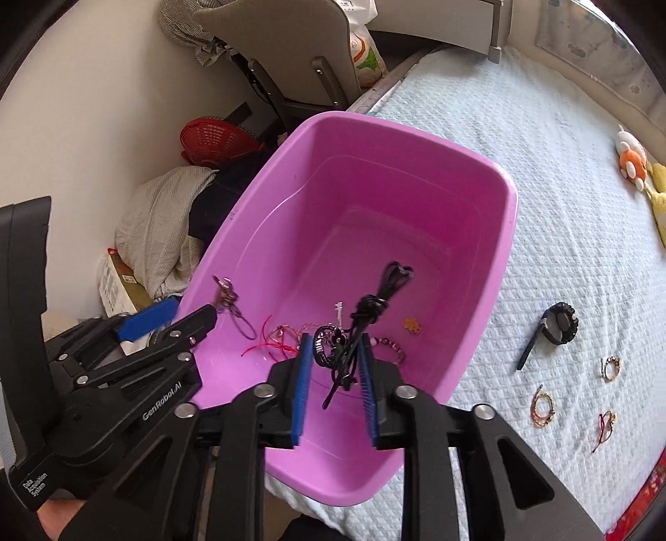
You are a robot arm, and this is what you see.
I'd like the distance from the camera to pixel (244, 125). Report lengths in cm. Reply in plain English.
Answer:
Approximately 107.3 centimeters.
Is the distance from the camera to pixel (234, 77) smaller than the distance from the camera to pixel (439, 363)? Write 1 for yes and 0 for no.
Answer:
0
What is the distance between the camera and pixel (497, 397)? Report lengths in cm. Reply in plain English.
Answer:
Approximately 30.0 centimeters.
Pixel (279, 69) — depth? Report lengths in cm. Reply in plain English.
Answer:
Approximately 54.6 centimeters.
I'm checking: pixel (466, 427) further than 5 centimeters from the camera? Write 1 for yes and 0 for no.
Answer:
1
